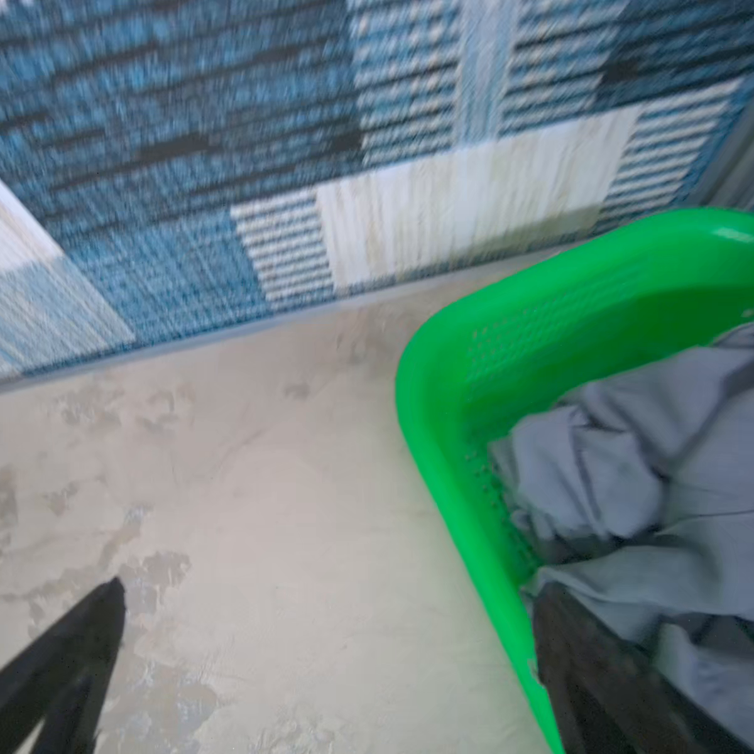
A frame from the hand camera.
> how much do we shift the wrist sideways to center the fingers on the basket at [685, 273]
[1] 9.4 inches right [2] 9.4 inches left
[1]
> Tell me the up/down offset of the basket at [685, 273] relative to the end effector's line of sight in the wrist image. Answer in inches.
0.6 inches up
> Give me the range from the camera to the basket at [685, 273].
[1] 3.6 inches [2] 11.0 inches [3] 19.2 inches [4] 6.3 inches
[2]
